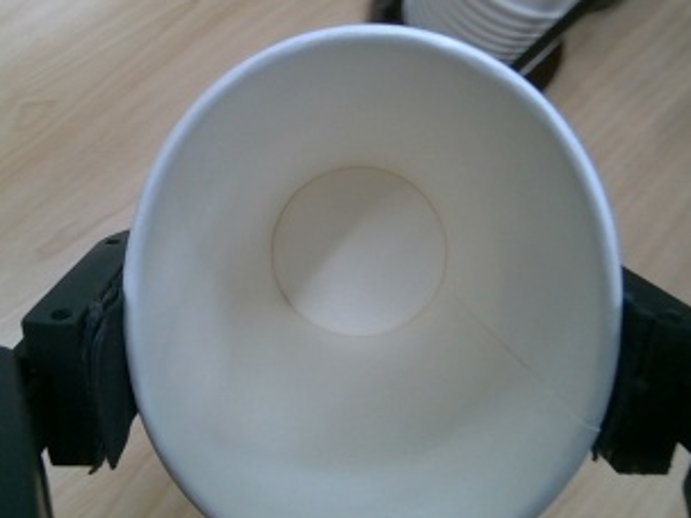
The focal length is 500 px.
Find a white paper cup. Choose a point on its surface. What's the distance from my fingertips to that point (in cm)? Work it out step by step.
Where the fingertips would meet: at (327, 284), depth ≈ 11.4 cm
White paper cup: at (375, 268), depth ≈ 12.8 cm
Forward = object depth − fingertip depth = 12.8 − 11.4 = 1.4 cm
Right of the fingertips ≈ 1.4 cm
Down from the fingertips ≈ -0.3 cm
Distance = √(forward² + right² + down²) = √(1.4² + 1.4² + (-0.3)²) = 2.0 cm
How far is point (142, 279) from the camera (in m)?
0.07
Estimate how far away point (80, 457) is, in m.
0.07
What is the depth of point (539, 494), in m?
0.07
